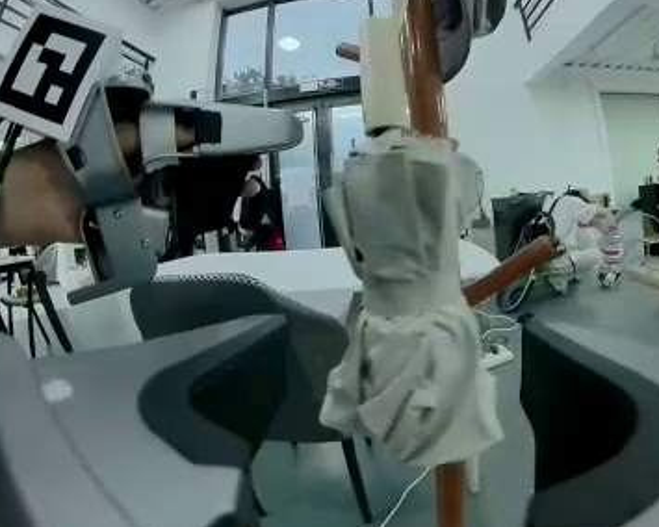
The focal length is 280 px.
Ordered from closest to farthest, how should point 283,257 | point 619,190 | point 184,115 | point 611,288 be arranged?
1. point 184,115
2. point 283,257
3. point 611,288
4. point 619,190

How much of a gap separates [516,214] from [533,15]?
102.39 inches

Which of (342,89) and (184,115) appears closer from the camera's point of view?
(184,115)

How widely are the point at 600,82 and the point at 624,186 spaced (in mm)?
1461

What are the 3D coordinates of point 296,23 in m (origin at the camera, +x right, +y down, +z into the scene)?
(-0.703, -3.445, 3.270)

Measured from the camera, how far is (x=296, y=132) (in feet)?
0.57

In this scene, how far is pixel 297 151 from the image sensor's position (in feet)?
12.15

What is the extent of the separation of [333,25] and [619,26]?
3.68 m

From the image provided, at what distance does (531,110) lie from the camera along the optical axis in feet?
8.16

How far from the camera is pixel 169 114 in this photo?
138mm

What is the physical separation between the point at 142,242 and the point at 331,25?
4452 mm

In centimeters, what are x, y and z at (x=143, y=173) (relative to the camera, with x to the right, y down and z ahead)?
(-10.9, -4.5, 15.1)

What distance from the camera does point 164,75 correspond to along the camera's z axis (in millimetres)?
3653

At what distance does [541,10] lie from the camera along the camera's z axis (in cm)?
174.4

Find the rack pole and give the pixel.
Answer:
(452,522)

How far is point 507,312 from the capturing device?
1.71 metres

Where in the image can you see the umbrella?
[405, 295]

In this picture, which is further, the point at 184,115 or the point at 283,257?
the point at 283,257

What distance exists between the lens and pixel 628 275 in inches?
75.40
